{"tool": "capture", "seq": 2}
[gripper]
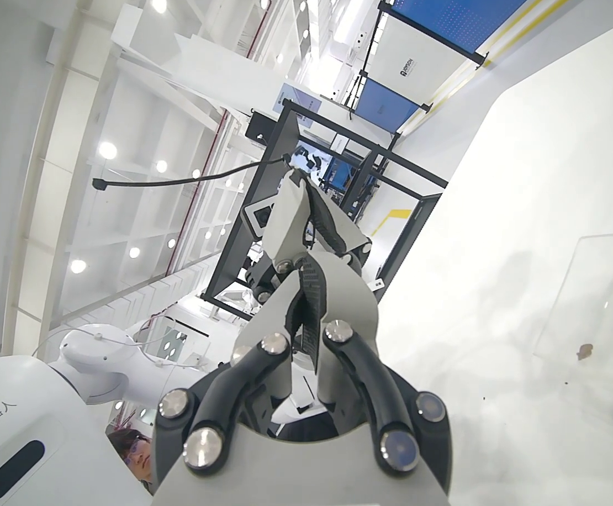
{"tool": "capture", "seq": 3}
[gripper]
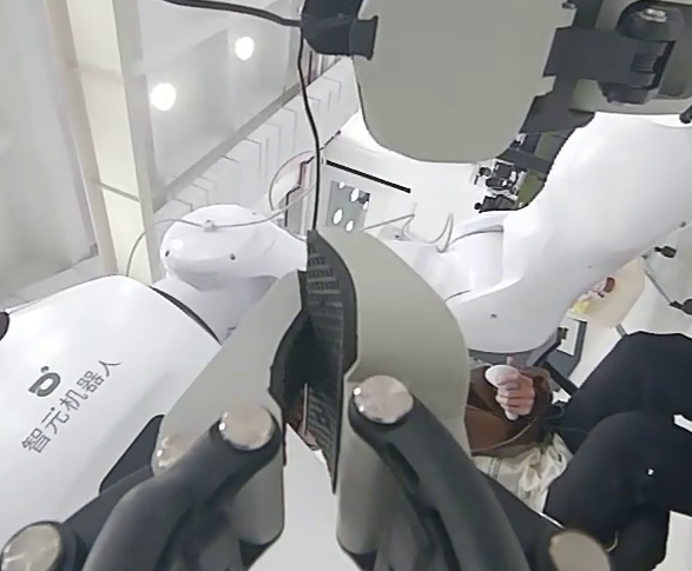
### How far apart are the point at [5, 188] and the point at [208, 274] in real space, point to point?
roughly 3.2 m

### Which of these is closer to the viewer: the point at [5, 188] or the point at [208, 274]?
the point at [208, 274]

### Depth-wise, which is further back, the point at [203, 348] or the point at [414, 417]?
the point at [203, 348]

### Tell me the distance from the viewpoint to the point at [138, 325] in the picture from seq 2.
roughly 4.1 m

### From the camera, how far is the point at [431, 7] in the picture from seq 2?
roughly 2.0 m

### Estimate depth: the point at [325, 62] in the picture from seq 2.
roughly 4.9 m

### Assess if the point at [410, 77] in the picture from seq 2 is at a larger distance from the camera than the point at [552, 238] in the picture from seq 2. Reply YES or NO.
YES

